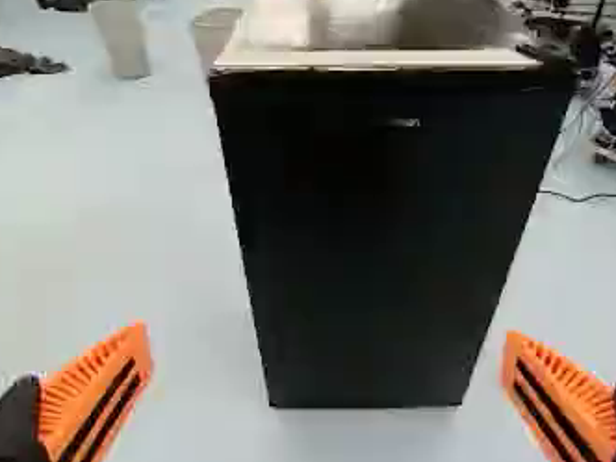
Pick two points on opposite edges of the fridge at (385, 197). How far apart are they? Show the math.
Physical size ≈ 47.1 cm
Opposite edges: (234, 220), (544, 173)
Apparent size = √((544 - 234)² + (220 - 173)²) = 314 px
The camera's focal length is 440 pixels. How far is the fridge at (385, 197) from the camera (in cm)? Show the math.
Depth = focal length · physical size / apparent size = 440 · 47.1 / 314 = 66.0 cm
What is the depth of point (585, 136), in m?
2.10
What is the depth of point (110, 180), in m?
1.83
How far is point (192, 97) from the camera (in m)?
2.48
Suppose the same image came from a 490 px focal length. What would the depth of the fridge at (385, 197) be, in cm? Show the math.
Depth = focal length · physical size / apparent size = 490 · 47.1 / 314 = 73.5 cm
